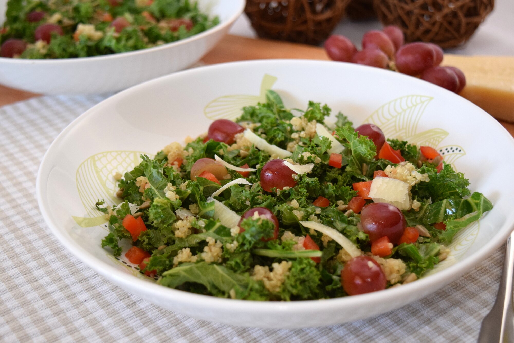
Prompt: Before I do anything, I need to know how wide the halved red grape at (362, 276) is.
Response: 1.9 centimeters.

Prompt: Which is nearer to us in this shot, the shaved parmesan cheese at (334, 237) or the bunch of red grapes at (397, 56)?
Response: The shaved parmesan cheese.

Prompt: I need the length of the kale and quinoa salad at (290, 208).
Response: 19.3 centimeters.

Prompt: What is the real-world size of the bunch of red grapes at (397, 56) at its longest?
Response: 9.8 centimeters.

